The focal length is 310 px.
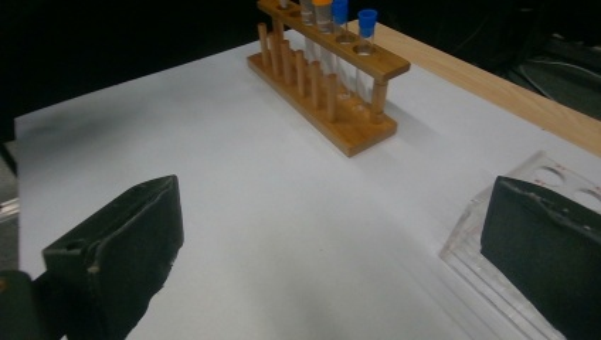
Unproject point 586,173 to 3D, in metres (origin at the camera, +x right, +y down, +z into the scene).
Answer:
(0.274, 0.004, 0.293)

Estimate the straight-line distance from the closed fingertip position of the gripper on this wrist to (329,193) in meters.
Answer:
0.18

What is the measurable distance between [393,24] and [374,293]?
154.4cm

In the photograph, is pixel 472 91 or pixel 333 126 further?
pixel 472 91

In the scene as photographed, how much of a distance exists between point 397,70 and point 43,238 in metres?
0.35

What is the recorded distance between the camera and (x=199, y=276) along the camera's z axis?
0.785 ft

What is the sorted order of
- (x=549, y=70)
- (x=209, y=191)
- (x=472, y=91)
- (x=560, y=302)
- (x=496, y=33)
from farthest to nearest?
(x=549, y=70), (x=496, y=33), (x=472, y=91), (x=209, y=191), (x=560, y=302)

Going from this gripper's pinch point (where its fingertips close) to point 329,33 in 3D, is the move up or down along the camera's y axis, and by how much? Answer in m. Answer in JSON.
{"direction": "up", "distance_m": 0.153}

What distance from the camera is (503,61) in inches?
58.09

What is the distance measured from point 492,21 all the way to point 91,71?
1.48 metres

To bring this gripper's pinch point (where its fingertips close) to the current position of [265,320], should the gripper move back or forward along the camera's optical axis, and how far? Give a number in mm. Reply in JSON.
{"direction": "forward", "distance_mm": 103}

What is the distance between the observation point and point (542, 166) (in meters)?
0.21

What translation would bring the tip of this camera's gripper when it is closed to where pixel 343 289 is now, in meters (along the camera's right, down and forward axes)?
(0.024, 0.083, 0.116)

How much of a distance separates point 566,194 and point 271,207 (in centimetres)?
21.4

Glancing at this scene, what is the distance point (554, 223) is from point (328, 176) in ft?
0.79

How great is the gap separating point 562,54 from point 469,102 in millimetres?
1806

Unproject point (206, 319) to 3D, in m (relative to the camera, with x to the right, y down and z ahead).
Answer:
(-0.067, 0.107, 0.218)

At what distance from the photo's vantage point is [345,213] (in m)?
0.28

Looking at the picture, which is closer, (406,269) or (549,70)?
(406,269)

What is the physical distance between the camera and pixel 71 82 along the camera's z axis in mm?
440

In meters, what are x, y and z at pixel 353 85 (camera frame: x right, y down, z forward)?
(0.069, -0.108, 0.396)

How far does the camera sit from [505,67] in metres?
1.52

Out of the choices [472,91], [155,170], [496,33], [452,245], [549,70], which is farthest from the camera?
[549,70]

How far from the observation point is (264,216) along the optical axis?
0.28 meters

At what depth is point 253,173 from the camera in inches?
12.32

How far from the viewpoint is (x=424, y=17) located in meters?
1.40

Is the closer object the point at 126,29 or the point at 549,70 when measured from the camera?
the point at 126,29
